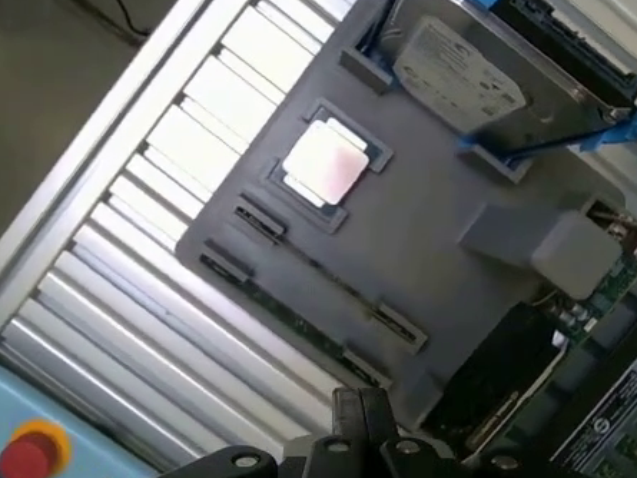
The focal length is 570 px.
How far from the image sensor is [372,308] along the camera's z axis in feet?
1.180

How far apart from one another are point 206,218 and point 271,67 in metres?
0.105

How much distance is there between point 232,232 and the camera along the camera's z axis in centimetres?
36.0

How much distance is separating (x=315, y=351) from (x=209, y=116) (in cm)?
16.8

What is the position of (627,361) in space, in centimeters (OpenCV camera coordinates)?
(19.9, 7.9, 36.1)

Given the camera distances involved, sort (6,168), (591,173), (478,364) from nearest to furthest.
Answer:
(478,364)
(591,173)
(6,168)

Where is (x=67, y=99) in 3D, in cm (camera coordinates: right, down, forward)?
(-52.7, -29.4, 117.5)

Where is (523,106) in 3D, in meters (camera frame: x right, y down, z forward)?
(0.092, -0.060, 0.252)

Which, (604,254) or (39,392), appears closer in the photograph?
(604,254)

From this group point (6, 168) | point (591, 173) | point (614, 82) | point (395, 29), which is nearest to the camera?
point (614, 82)

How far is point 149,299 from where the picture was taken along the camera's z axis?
0.374 m

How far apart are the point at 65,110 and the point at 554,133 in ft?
3.751

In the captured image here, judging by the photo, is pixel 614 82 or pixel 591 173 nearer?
pixel 614 82

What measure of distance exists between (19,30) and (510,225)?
1.218m

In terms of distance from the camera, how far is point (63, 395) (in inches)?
14.89

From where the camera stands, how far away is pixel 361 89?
1.161 ft

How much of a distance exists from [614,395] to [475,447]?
0.125m

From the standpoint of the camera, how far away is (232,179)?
35.9 cm

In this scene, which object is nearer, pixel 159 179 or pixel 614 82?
pixel 614 82

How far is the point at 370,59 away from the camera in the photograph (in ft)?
1.106

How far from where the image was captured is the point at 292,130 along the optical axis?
355mm

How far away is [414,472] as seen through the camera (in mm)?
99

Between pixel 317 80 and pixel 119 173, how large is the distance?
14.2 cm
